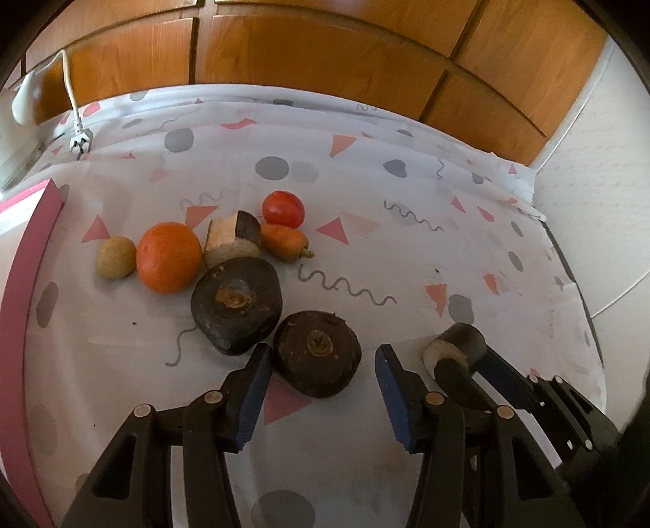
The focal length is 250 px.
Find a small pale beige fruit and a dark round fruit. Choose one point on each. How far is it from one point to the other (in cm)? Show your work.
Small pale beige fruit: at (116, 255), depth ~ 10.8 cm
Dark round fruit: at (317, 351), depth ~ 11.3 cm
Gap in the image plane ~ 12.6 cm
Depth gap = 11.3 - 10.8 = 0.5 cm
Distance = sqrt(gap in the image plane**2 + depth gap**2) = sqrt(12.6**2 + 0.5**2) = 12.6 cm
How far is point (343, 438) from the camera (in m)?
0.110
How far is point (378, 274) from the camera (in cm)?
17.6
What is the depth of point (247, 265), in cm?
12.0
